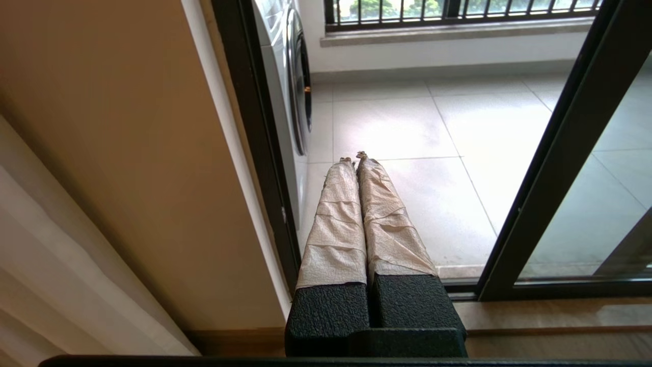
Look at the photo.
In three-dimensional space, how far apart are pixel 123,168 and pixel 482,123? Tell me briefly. Somewhere around 174.9 centimetres.
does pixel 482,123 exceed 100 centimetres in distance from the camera yes
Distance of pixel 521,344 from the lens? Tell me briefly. It's about 92.8 centimetres away.
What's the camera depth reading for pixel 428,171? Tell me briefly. Maybe 153.8 centimetres.
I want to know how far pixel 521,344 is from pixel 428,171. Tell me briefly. Around 80.8 centimetres.
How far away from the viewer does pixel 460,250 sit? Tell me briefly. Maybe 120.3 centimetres.
